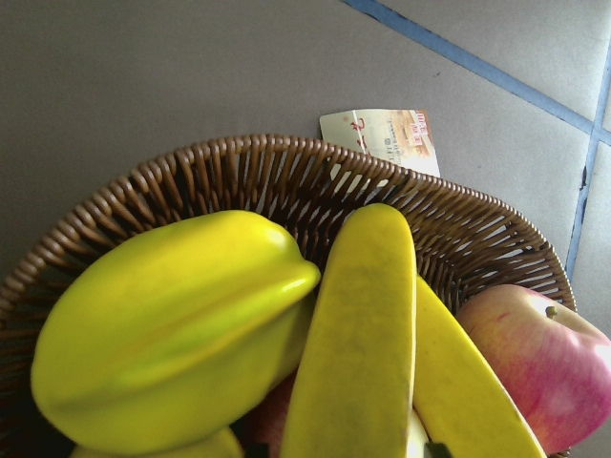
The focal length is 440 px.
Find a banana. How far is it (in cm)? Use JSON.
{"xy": [363, 343], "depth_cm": 13.7}
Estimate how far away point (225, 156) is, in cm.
16.5
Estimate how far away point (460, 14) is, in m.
0.267
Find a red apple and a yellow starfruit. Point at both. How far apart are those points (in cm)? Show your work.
Red apple: at (536, 353), depth: about 20.2 cm
Yellow starfruit: at (171, 323), depth: about 13.1 cm
Offset across the image: about 14.8 cm
Depth offset = 20.2 - 13.1 = 7.1 cm
Distance = sqrt(offset across the image^2 + depth offset^2) = sqrt(14.8^2 + 7.1^2) = 16.4 cm
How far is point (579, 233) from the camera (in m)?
0.330
